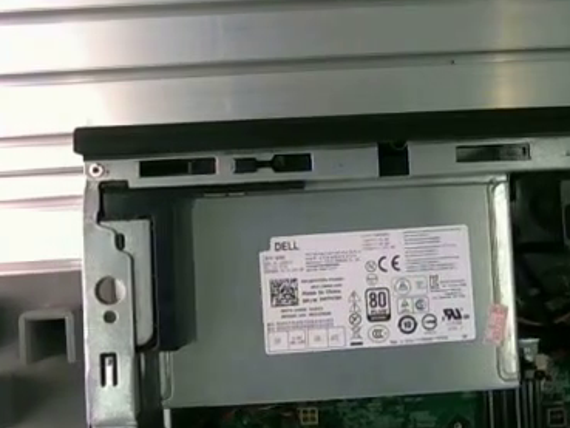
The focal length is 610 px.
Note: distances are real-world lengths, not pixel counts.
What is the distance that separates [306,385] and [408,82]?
23.0cm

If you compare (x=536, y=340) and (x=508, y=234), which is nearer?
(x=508, y=234)

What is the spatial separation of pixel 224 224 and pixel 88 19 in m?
0.232

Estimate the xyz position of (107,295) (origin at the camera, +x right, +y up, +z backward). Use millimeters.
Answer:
(-60, -28, -210)

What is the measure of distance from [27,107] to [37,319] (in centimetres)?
13.6

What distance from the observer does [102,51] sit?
38.8 cm

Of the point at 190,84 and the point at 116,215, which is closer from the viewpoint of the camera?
the point at 116,215

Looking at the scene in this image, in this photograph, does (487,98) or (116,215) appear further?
(487,98)

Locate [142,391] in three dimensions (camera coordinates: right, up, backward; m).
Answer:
(-0.050, -0.062, -0.215)

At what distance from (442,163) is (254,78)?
0.199 meters

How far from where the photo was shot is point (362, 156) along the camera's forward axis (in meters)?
0.214

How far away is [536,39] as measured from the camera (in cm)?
38.5

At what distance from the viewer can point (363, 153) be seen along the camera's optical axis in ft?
0.703

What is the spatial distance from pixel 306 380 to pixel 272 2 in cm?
25.7

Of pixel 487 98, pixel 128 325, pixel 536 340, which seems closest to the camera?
pixel 128 325

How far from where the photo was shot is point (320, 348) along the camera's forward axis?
0.221 meters

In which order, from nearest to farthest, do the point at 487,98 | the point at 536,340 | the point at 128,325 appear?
the point at 128,325 < the point at 536,340 < the point at 487,98

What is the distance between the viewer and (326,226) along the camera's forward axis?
223mm

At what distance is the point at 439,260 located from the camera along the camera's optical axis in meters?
0.222

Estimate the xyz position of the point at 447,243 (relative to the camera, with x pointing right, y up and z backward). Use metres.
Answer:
(0.060, -0.011, -0.222)

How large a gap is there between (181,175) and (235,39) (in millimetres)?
198

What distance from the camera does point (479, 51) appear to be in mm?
385

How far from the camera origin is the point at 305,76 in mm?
386
